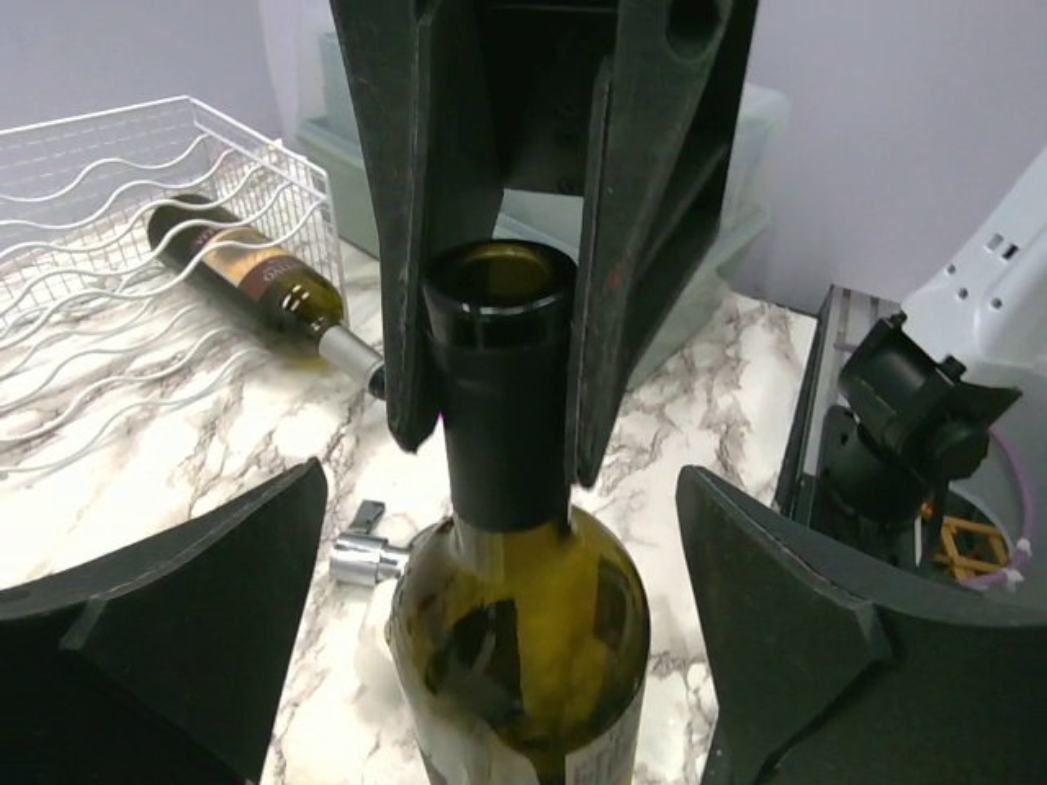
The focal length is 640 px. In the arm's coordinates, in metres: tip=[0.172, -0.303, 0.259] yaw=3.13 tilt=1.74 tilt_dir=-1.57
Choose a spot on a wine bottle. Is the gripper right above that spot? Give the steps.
Wine bottle: pixel (264, 282)
Spot straight below the gripper: (499, 481)
Error right in the image ~ -0.182 m
Error up in the image ~ 0.331 m
Image right, in the arm's axes = (cos(yaw), sin(yaw)) = (cos(3.13), sin(3.13)) = (-1.000, 0.012)
Image up, in the arm's axes = (-sin(yaw), cos(yaw)) = (-0.012, -1.000)
Move = error right * image right + error up * image up = -0.182 * (-1.000, 0.012) + 0.331 * (-0.012, -1.000) = (0.178, -0.333) m
Target = tip + move = (0.172, -0.303) + (0.178, -0.333) = (0.350, -0.636) m
Length of the move = sqrt(0.178**2 + (-0.333)**2) = 0.378 m
Lined up (within 0.02 m)? 0.378 >= 0.02, so no
